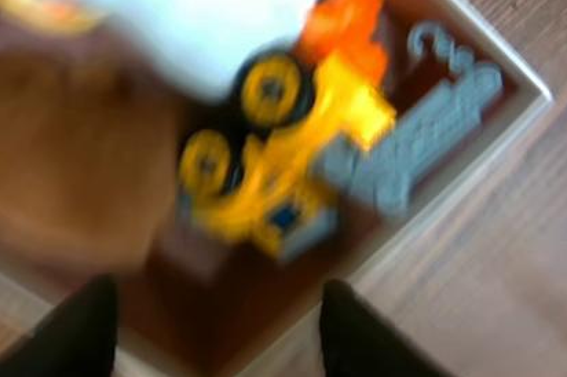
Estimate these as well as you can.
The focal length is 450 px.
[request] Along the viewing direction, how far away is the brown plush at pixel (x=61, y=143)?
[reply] Maybe 18.0 cm.
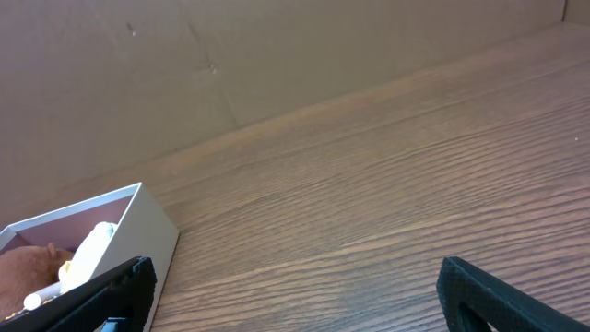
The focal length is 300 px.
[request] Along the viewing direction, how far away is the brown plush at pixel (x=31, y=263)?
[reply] Maybe 32.9 cm.
